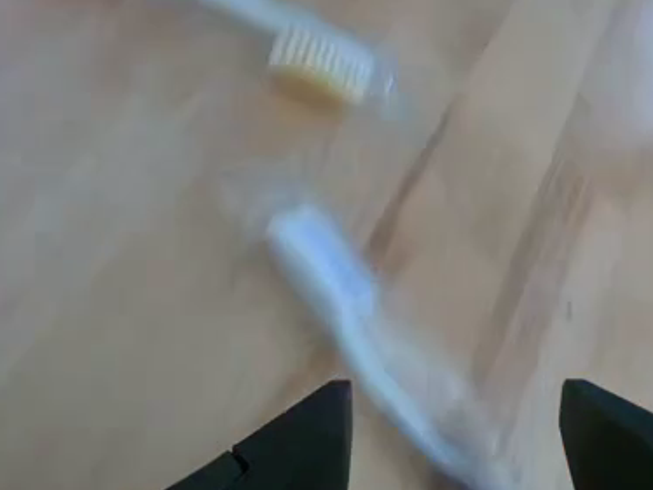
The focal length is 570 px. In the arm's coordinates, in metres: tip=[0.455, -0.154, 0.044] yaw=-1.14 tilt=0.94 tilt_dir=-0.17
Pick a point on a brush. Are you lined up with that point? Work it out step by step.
Brush: pixel (416, 391)
Spot straight below the gripper: (339, 427)
Offset right in the image ≈ 0.024 m
Offset up in the image ≈ 0.012 m
Image right, in the arm's axes = (cos(yaw), sin(yaw)) = (cos(-1.14), sin(-1.14)) = (0.418, -0.909)
Image up, in the arm's axes = (-sin(yaw), cos(yaw)) = (0.909, 0.418)
Move = offset right × image right + offset up × image up = 0.024 × (0.418, -0.909) + 0.012 × (0.909, 0.418) = (0.021, -0.017) m
Goal = tip + move = (0.455, -0.154) + (0.021, -0.017) = (0.476, -0.171) m
Length of the move = √(0.021² + (-0.017)²) = 0.027 m
Lined up (within 0.02 m)? 0.027 ≥ 0.02, so no
